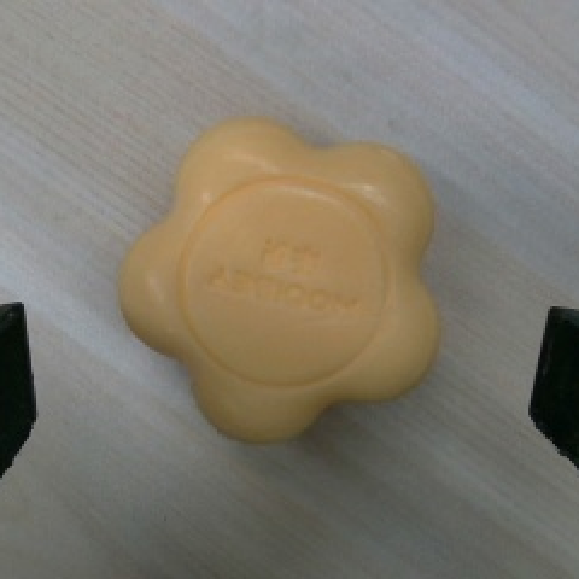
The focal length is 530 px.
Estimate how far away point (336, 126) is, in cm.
12.7
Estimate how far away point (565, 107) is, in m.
0.123
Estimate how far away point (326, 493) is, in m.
0.136
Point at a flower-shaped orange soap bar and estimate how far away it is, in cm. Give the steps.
Pixel: (273, 293)
Endpoints: (271, 125), (284, 438)
Span in pixels = sqrt((284 - 271)**2 + (438 - 125)**2) = 313 px
Real span ~ 6.1 cm
Distance = focal length * real span / span in pixels = 530 * 6.1 / 313 = 10.3 cm
